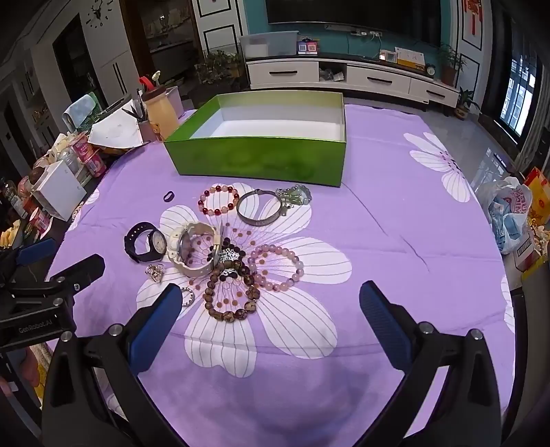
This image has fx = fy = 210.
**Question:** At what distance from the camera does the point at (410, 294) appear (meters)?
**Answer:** 0.184 m

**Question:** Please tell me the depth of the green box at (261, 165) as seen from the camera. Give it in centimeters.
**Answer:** 29.1 cm

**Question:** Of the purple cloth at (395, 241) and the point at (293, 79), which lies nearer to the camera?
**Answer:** the purple cloth at (395, 241)

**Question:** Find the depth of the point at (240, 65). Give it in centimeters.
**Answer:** 155.3 cm

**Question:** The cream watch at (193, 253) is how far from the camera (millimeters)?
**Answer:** 248 mm

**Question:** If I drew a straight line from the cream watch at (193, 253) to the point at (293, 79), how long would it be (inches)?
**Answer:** 71.7 in

